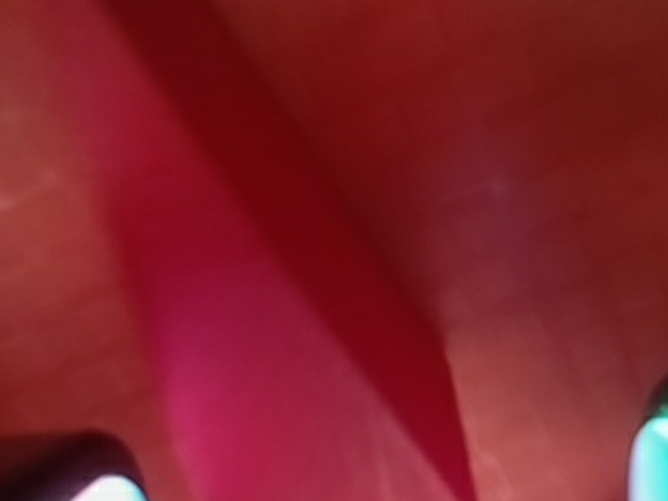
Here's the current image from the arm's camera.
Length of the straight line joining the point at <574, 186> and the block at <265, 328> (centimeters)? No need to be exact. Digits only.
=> 5
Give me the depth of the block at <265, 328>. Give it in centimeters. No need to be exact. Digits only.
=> 9
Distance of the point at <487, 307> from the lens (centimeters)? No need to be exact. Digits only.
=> 9
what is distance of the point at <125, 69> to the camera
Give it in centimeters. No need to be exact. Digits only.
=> 8
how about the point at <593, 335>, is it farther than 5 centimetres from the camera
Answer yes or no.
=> Yes.
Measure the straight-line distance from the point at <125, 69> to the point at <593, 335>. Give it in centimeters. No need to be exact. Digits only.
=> 7
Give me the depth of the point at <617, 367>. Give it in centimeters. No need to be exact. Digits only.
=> 9
